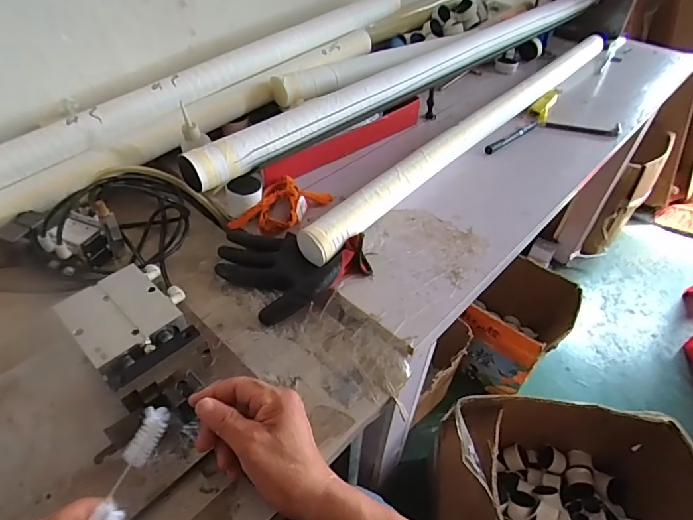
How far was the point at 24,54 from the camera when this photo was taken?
0.61 metres

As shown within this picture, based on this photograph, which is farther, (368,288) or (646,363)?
(646,363)

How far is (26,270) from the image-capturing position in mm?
576

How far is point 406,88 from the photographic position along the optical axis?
756 millimetres

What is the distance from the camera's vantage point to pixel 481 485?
2.543ft

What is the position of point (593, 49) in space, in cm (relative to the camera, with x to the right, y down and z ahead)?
(62.2, -53.1, 112.0)

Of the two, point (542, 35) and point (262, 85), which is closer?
point (262, 85)

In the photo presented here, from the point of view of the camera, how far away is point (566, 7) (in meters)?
1.14

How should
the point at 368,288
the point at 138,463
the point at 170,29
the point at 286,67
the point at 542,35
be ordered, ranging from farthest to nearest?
the point at 542,35, the point at 286,67, the point at 170,29, the point at 368,288, the point at 138,463

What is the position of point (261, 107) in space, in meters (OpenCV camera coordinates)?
(-0.153, -0.274, 0.798)

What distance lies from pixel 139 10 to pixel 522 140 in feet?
2.26

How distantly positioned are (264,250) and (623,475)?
1.00 meters

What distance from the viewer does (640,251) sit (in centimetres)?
187.3

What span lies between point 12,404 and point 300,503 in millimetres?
324

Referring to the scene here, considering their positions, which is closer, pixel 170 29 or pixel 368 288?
pixel 368 288

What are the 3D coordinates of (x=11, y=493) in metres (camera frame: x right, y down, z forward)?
(-0.298, 0.208, 0.396)

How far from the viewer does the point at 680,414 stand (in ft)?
4.19

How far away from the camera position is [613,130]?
0.89 m

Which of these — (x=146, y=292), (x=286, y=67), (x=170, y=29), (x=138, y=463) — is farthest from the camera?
(x=286, y=67)

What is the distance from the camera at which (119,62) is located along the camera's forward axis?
707mm

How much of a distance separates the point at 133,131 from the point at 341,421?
0.52 m

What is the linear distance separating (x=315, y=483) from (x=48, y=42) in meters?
0.68

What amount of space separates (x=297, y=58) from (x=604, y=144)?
23.68 inches
